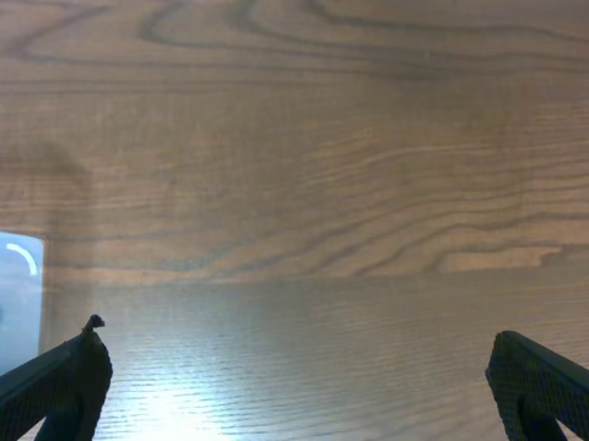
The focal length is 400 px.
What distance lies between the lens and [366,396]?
1.220ft

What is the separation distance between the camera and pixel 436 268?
0.382 m

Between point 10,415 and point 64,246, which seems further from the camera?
point 64,246

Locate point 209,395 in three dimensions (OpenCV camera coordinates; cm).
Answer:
(-8.0, 16.4, 37.4)

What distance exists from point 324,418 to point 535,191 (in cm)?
29.9

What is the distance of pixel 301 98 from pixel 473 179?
0.188 m

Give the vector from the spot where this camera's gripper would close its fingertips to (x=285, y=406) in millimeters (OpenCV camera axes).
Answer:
(-9, 139, 277)

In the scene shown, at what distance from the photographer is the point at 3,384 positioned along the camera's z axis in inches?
2.69

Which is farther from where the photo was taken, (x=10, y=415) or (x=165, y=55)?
(x=165, y=55)

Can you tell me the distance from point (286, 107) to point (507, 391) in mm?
350

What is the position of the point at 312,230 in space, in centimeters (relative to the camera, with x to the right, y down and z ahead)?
(1.7, 1.0, 38.6)

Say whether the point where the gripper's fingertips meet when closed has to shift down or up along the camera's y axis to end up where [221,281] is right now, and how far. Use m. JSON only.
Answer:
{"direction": "down", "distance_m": 0.024}

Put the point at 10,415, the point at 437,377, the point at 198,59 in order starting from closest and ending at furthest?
the point at 10,415 → the point at 437,377 → the point at 198,59

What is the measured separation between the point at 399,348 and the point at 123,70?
388 mm

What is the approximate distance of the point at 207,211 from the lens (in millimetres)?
389

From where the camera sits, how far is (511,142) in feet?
1.286

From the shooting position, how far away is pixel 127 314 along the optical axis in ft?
1.251

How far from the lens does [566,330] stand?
37.5 cm

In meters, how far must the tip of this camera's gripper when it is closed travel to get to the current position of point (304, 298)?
0.289

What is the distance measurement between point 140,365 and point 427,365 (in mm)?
271

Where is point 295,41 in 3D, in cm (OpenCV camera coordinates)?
(0.1, -18.3, 40.3)

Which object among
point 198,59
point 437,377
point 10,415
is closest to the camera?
point 10,415

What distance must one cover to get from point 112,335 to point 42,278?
0.089m

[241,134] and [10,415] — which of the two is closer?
[10,415]

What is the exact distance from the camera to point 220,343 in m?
0.378

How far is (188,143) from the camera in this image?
395mm

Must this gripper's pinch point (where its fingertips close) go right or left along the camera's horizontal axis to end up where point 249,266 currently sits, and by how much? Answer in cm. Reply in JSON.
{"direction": "left", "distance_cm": 4.3}
